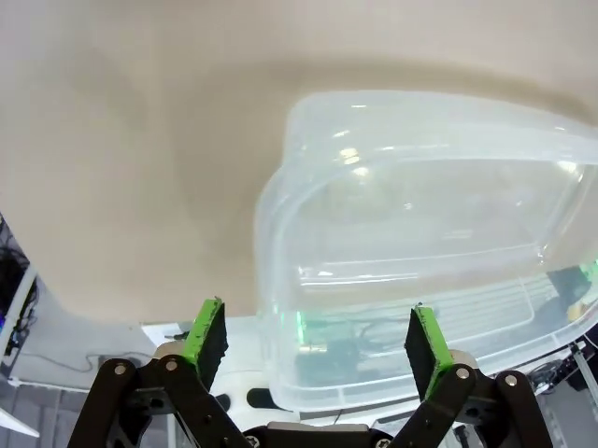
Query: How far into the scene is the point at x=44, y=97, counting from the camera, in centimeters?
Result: 14.9cm
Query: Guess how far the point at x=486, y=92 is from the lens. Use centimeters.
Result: 18.3cm
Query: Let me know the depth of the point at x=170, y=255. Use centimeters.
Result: 24.2cm
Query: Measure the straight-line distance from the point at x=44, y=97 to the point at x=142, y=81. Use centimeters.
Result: 6.7cm
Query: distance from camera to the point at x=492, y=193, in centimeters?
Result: 24.0cm
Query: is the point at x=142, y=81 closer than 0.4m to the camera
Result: yep
